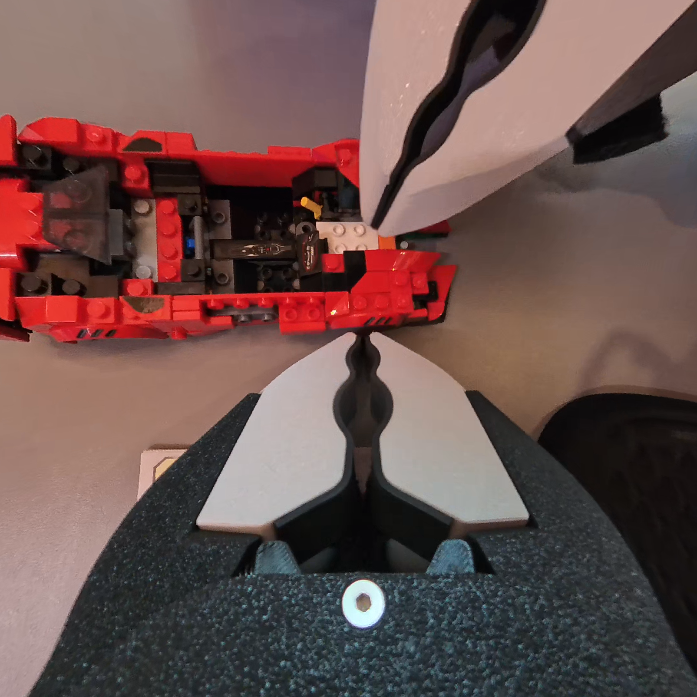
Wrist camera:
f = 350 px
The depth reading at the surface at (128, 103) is 15.0 centimetres.
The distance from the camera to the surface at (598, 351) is 16.4 centimetres.
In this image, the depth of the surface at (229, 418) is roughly 8.9 centimetres.
